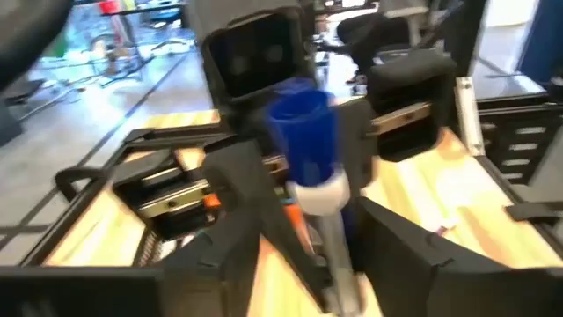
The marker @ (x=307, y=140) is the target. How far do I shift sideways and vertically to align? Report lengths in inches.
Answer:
left by 0.1 inches / up by 1.3 inches
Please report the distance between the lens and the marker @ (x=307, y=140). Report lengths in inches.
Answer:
3.2 inches
